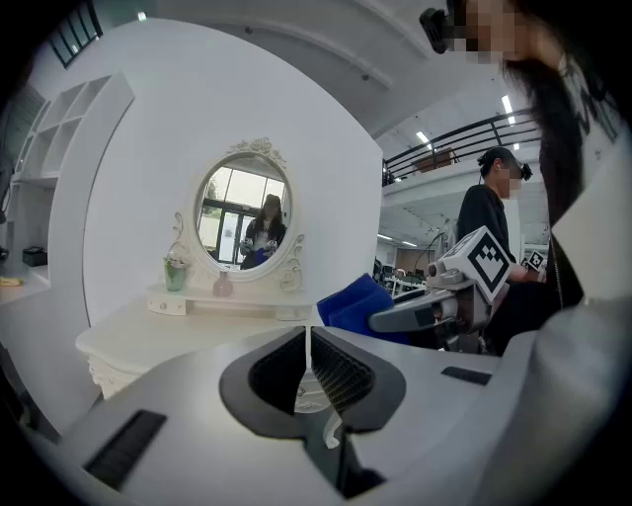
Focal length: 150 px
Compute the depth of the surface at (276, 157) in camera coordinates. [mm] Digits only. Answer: 662
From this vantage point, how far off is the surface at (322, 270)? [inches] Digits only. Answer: 32.7
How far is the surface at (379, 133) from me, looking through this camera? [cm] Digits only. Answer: 346.5
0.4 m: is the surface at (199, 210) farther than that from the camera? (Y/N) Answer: Y
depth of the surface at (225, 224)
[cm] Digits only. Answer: 63.2
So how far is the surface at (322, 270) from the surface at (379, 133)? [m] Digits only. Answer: 4.784
